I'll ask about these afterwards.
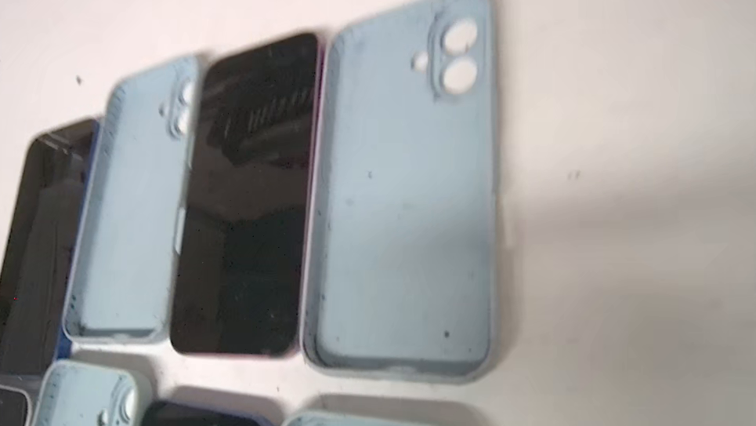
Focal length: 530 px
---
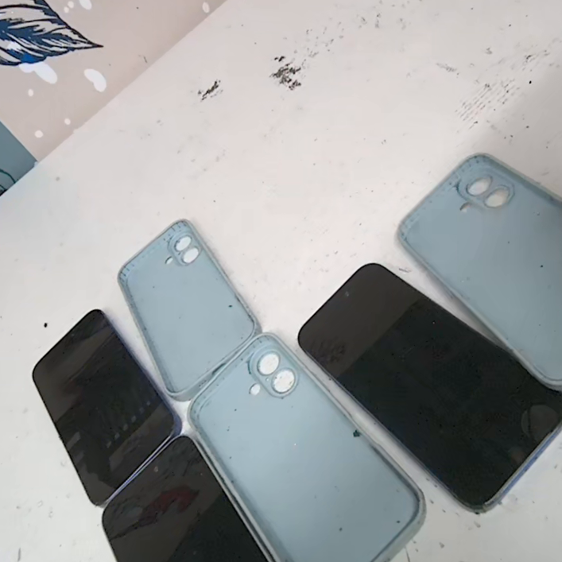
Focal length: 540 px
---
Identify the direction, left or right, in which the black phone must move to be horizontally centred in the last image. Left
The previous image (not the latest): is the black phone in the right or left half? Left
